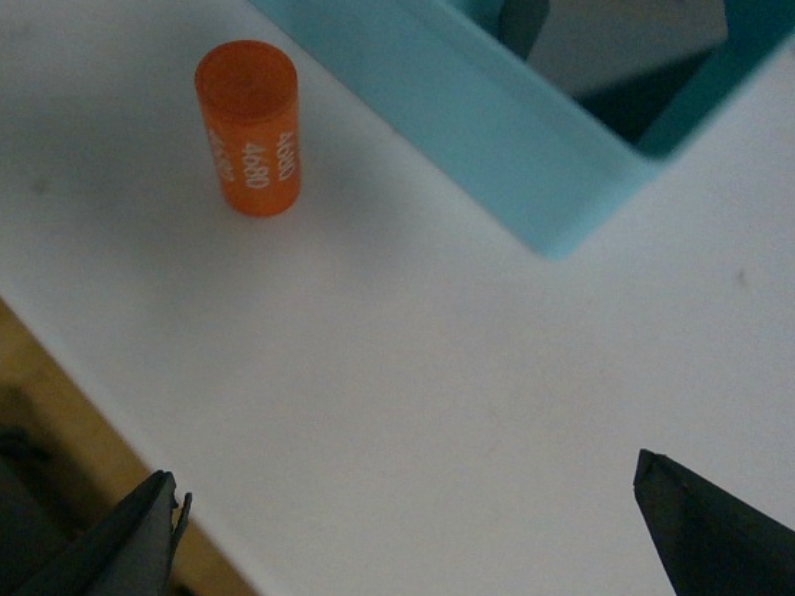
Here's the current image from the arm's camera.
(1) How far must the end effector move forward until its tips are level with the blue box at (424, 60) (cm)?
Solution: Approx. 23 centimetres.
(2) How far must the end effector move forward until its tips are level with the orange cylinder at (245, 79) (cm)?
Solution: Approx. 20 centimetres.
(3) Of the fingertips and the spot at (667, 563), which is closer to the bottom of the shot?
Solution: The spot at (667, 563) is closer to the bottom edge than the fingertips.
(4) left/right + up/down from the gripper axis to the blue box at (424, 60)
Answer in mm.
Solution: Go 33 millimetres right and 53 millimetres up.
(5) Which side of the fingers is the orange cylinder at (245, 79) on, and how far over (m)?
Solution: Close to 0.05 metres left.
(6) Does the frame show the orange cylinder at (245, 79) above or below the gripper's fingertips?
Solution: In the frame, the orange cylinder at (245, 79) is above the gripper's fingertips.
